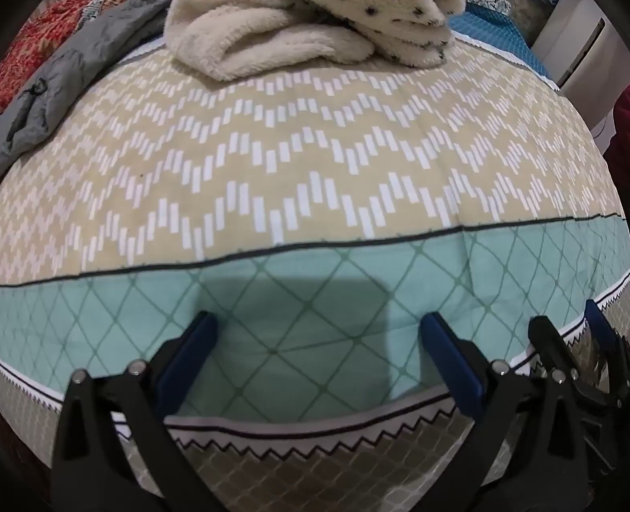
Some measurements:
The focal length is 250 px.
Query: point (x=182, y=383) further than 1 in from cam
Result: Yep
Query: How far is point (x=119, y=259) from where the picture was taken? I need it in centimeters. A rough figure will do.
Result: About 8 cm
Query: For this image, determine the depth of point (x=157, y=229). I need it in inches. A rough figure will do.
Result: About 4 in
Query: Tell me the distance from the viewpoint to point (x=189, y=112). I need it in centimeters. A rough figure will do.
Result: About 12 cm
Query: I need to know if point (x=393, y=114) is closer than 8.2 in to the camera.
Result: Yep
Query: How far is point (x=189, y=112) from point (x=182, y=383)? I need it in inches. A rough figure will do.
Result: About 6 in
